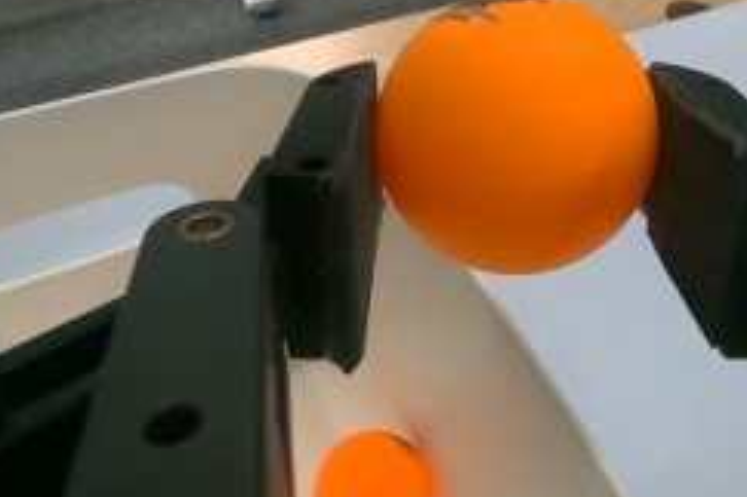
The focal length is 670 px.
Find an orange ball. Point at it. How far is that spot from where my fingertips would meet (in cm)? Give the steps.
Where the fingertips would meet: at (498, 147), depth ≈ 10.8 cm
Orange ball: at (375, 476), depth ≈ 23.3 cm
Ahead = object depth − fingertip depth = 23.3 − 10.8 = 12.5 cm
Right of the fingertips ≈ -3.7 cm
Down from the fingertips ≈ 10.9 cm
Straight-line distance = √(ahead² + right² + down²) = √(12.5² + (-3.7)² + 10.9²) = 17.0 cm
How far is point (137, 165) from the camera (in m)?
0.196
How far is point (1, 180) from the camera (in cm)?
17.9
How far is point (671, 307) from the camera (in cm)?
32.3
